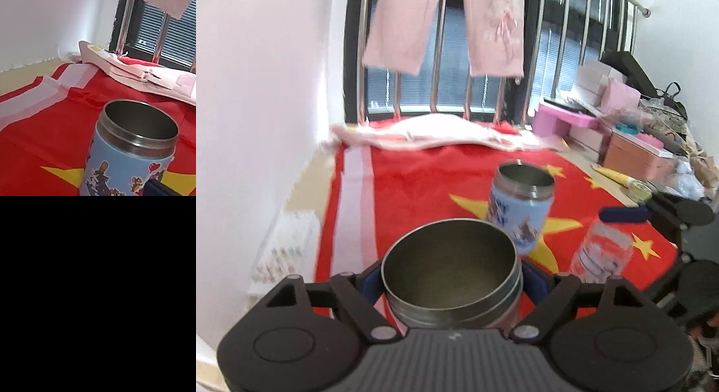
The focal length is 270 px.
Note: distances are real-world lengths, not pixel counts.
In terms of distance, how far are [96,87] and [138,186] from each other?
0.39 m

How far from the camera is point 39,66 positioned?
0.70m

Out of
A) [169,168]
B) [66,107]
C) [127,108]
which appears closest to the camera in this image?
[127,108]

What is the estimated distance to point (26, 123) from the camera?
0.42 meters

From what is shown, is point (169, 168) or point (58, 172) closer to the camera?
point (58, 172)

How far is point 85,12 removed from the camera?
886 millimetres

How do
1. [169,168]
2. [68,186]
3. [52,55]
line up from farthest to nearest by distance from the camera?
[52,55] → [169,168] → [68,186]

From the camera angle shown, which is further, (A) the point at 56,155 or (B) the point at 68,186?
(A) the point at 56,155

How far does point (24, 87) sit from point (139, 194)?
1.235 ft

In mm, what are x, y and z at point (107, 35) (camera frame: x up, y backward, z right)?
(240, -1019, 42)

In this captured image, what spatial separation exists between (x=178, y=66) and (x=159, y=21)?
6.95 inches

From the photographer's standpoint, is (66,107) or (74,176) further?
(66,107)

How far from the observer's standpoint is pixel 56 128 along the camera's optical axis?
42.4 cm

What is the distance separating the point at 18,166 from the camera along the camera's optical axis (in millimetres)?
318

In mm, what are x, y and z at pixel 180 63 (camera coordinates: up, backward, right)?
(121, -889, 287)

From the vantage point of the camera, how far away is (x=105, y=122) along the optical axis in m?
0.24

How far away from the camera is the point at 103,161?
0.24 meters

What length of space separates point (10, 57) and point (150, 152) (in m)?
0.50

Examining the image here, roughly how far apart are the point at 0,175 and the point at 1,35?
379mm

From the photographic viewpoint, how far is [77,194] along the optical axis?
0.981ft

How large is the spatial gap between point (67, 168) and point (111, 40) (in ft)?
2.44

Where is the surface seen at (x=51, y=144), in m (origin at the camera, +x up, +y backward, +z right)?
(-0.067, -0.382, -0.068)

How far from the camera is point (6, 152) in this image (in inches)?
13.26
